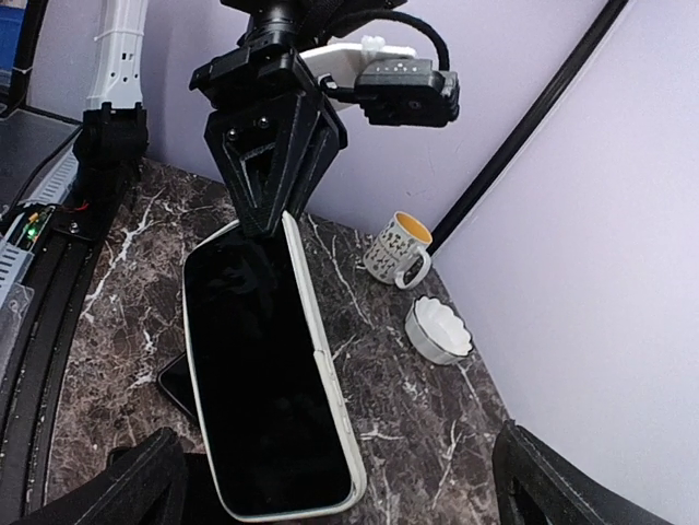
1. If the gripper heads right from where it is now, is it moving away from the dark phone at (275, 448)?
Yep.
2. Does the distance from the fingertips to the case at (323, 358), in a straight line, come to at most 0.02 metres?
Nope.
3. To get the case at (323, 358) onto the dark phone, is the required image direction down or up?
Down.
